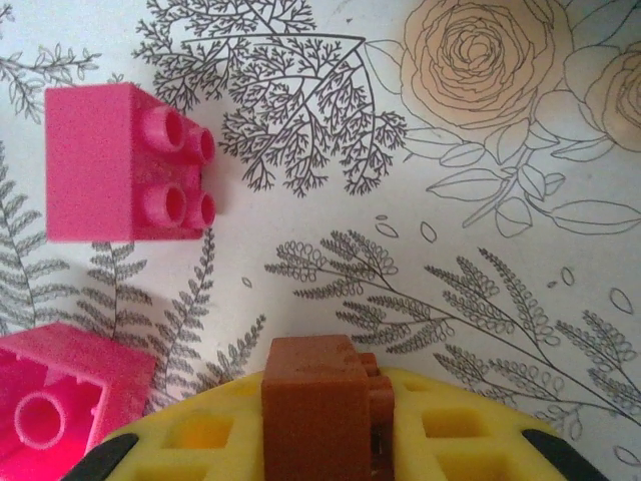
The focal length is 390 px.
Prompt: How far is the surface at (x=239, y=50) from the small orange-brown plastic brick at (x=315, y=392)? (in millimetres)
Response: They're about 89 millimetres apart.

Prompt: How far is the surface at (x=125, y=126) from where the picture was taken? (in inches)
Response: Roughly 3 inches from the viewpoint.

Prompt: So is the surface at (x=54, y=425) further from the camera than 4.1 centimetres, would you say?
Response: yes

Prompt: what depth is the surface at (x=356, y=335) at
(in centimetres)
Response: Looks like 10 centimetres.

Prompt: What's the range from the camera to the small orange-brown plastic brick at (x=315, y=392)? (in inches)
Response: Looks like 3 inches.

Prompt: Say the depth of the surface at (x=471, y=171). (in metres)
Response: It's roughly 0.10 metres from the lens.

